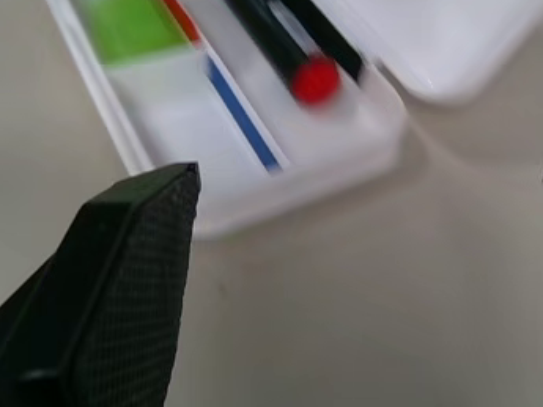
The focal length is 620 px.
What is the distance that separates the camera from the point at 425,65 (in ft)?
0.66

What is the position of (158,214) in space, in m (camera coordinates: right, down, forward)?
(-0.015, 0.001, 0.084)

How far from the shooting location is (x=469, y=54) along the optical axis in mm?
188

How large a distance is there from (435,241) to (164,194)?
11.4 centimetres

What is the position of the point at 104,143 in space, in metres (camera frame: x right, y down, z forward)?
(-0.054, -0.020, 0.207)

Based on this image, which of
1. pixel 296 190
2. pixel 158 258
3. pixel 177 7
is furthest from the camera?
pixel 177 7

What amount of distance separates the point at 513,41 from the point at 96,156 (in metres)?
0.14

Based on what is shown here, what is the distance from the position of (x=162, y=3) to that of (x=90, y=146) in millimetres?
61

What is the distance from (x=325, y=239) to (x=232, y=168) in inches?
1.53

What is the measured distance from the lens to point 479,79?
18.5 centimetres

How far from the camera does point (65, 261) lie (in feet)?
0.23

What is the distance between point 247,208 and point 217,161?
28 millimetres

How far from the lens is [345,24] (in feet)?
0.73

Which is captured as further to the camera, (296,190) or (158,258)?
(296,190)

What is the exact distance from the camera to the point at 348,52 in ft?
0.70

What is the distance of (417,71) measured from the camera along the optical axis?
0.20 meters

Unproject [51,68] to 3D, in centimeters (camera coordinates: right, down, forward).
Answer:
(-7.9, -4.9, 22.8)

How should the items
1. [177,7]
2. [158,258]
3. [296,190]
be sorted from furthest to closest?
1. [177,7]
2. [296,190]
3. [158,258]

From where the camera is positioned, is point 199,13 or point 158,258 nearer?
point 158,258

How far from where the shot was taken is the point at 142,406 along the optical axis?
0.08 metres

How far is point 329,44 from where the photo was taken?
21.8 centimetres

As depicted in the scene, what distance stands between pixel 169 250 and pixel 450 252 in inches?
4.38

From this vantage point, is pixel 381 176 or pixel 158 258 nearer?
pixel 158 258
